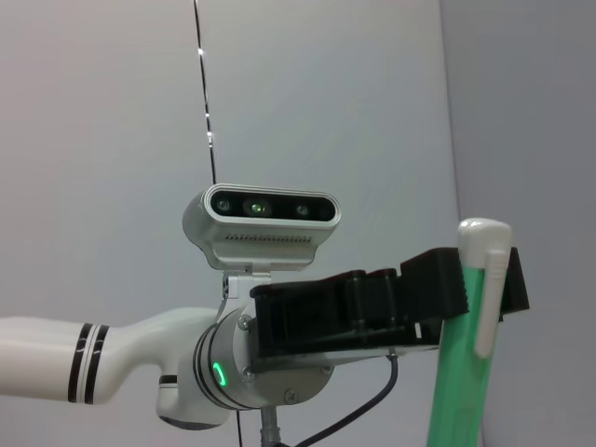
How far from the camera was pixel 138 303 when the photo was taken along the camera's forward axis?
2.473 feet

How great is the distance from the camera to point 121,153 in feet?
2.44

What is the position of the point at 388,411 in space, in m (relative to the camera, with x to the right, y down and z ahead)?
(0.125, 0.275, 0.836)

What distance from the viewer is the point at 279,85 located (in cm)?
79.5

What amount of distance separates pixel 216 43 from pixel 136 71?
0.374 ft

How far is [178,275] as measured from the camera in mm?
767

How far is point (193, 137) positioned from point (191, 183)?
63 mm

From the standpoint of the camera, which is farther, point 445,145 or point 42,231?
point 445,145

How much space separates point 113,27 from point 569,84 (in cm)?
55.0

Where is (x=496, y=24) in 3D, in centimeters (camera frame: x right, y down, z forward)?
(23.7, -24.6, 70.1)

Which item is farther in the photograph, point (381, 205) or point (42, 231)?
point (381, 205)

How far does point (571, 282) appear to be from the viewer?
610mm

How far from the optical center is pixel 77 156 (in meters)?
0.73

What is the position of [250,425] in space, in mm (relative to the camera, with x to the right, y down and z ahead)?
(-75, 281, 795)

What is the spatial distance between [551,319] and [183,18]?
0.59 metres

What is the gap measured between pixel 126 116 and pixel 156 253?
0.18 m

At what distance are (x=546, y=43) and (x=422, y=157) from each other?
0.27m

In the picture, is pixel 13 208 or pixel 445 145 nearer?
pixel 13 208

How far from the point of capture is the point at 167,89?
753mm

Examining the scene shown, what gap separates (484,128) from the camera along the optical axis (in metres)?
0.76

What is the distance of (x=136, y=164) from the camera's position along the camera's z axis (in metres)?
0.75
